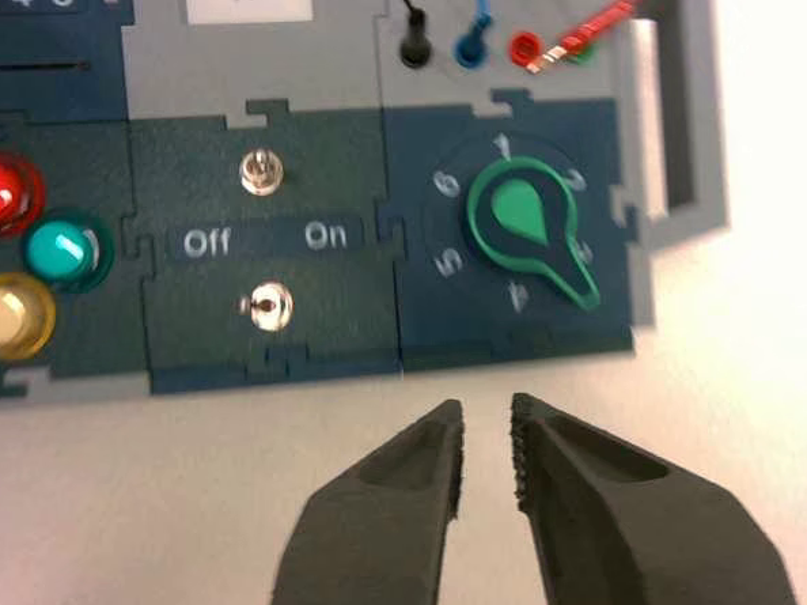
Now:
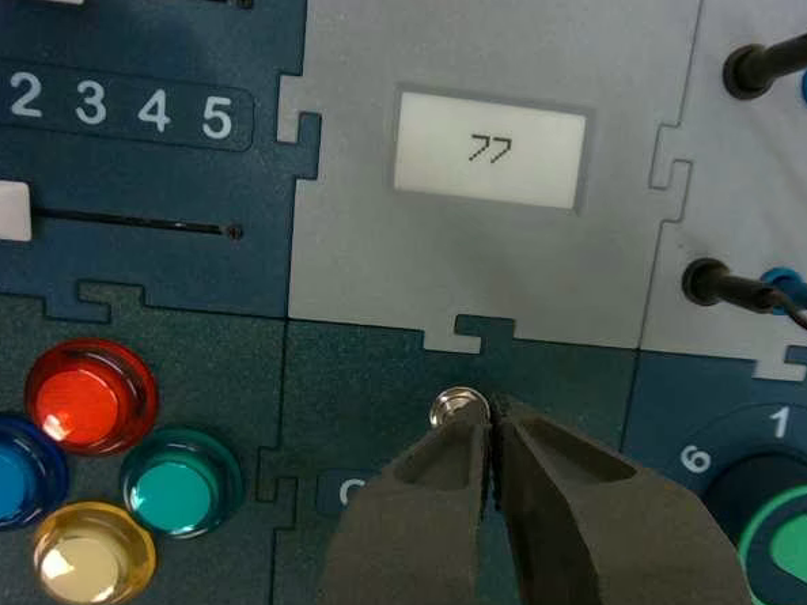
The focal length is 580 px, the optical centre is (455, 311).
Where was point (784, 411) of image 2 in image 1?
[502, 136]
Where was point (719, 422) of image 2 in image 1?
[456, 153]
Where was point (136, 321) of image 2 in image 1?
[24, 136]
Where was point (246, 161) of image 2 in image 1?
[85, 18]
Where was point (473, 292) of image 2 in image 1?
[256, 85]
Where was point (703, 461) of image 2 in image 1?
[451, 183]
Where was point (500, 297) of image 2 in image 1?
[274, 84]
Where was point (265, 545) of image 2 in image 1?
[135, 294]
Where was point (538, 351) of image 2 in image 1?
[309, 118]
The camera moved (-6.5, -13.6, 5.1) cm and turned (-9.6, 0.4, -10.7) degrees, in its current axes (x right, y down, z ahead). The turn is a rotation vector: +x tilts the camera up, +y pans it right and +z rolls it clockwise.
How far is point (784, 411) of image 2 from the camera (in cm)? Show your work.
Match in image 1: (502, 136)
Lens distortion: small
Without the rotation = (502, 136) rotated by (9.6, -0.4, 10.7) degrees = (544, 37)
Parallax in y = 37 - 411 = -374 px
Pixels from centre = 37 - 311 = -274 px
Depth = (focal length × move down - pixels from centre × move ahead) / parallax = (580 × (-13.6) - (-274) × 5.1) / (-374) = (-7888 - (-1397.4)) / (-374) = -6490.6 / (-374) = 17.4 cm
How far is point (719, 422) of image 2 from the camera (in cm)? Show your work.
Match in image 1: (456, 153)
Lens distortion: small
Without the rotation = (456, 153) rotated by (9.6, -0.4, 10.7) degrees = (493, 46)
Parallax in y = 46 - 422 = -376 px
Pixels from centre = 46 - 311 = -265 px
Depth = (focal length × move down - pixels from centre × move ahead) / parallax = (580 × (-13.6) - (-265) × 5.1) / (-376) = (-7888 - (-1351.5)) / (-376) = -6536.5 / (-376) = 17.4 cm
